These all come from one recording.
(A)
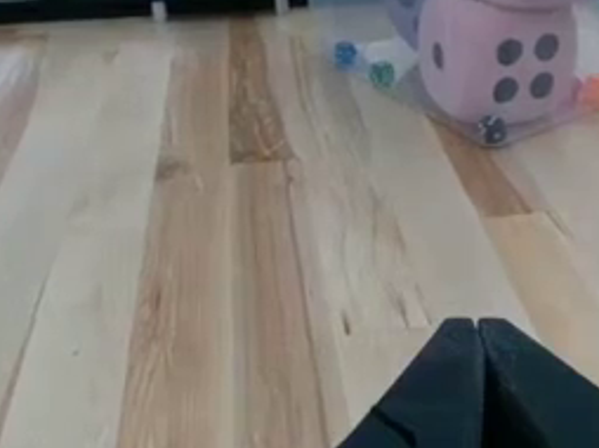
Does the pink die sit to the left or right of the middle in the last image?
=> right
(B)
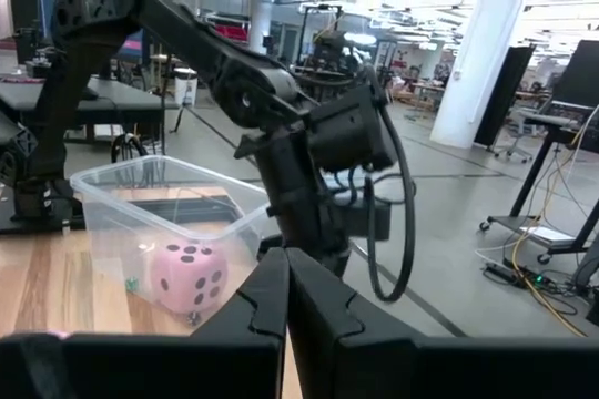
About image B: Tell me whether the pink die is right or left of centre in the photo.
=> left
